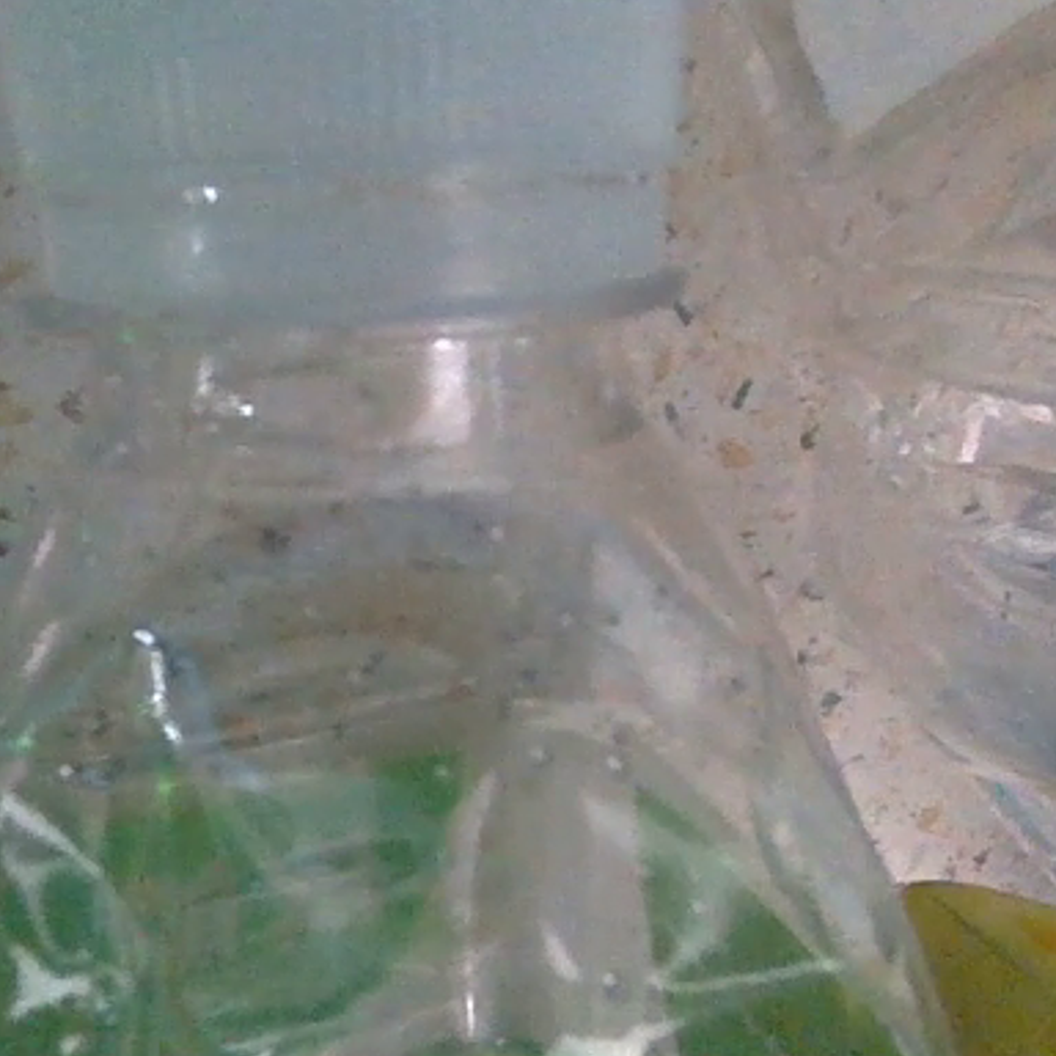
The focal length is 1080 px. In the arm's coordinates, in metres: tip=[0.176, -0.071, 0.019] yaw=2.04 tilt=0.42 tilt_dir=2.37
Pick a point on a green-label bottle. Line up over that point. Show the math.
Green-label bottle: at (424, 985)
Spot straight below the gripper: (437, 933)
Offset right in the image ~ -0.009 m
Offset up in the image ~ 0.015 m (as if seen from straight overhead; perspective puts the point's pixel below the landing spot)
Image right, in the arm's axes = (cos(yaw), sin(yaw)) = (cos(2.04), sin(2.04)) = (-0.452, 0.892)
Image up, in the arm's axes = (-sin(yaw), cos(yaw)) = (-0.892, -0.452)
Move = offset right * image right + offset up * image up = -0.009 * (-0.452, 0.892) + 0.015 * (-0.892, -0.452) = (-0.009, -0.015) m
New position = tip + move = (0.176, -0.071) + (-0.009, -0.015) = (0.167, -0.086) m
Length of the move = sqrt((-0.009)**2 + (-0.015)**2) = 0.017 m
Lined up before moving (within 0.02 m)? 0.017 < 0.02, so yes
